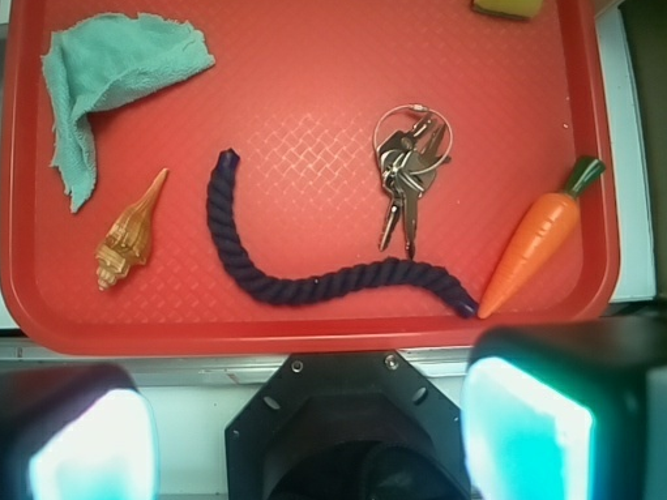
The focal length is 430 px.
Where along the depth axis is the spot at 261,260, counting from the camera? 0.284 meters
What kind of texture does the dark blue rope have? It has a twisted texture with diagonal ridges along its length.
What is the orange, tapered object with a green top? A toy carrot
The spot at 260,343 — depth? 0.270 meters
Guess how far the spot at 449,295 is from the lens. 0.286 meters
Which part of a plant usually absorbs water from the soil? The roots usually absorb water from the soil.
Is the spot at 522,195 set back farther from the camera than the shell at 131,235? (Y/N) Y
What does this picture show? A red tray holds a teal cloth, a spiral seashell, a dark rope, a bunch of keys, a carrot and a partly visible yellow object, with parts of a robot gripper at the bottom.
